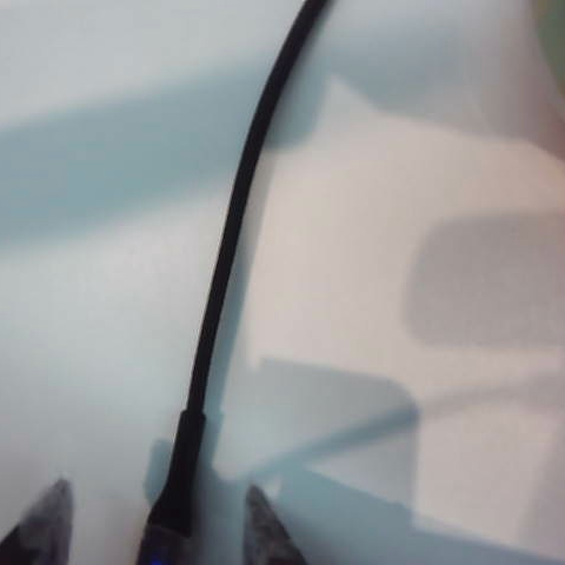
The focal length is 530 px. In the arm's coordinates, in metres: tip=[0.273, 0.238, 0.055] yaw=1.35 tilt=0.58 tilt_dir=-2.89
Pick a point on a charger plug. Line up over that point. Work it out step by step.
Charger plug: at (164, 534)
Going straight down, the gripper lands at: (192, 449)
Error right in the image ≈ -0.004 m
Error up in the image ≈ -0.017 m
Image right, in the arm's axes = (cos(yaw), sin(yaw)) = (cos(1.35), sin(1.35)) = (0.219, 0.976)
Image up, in the arm's axes = (-sin(yaw), cos(yaw)) = (-0.976, 0.219)
Move = error right · image right + error up · image up = -0.004 · (0.219, 0.976) + (-0.017) · (-0.976, 0.219) = (0.016, -0.008) m
Target = tip + move = (0.273, 0.238) + (0.016, -0.008) = (0.289, 0.230) m
Distance to move = √(0.016² + (-0.008)²) = 0.018 m
Lined up before the move (within 0.02 m)? 0.018 < 0.02, so yes
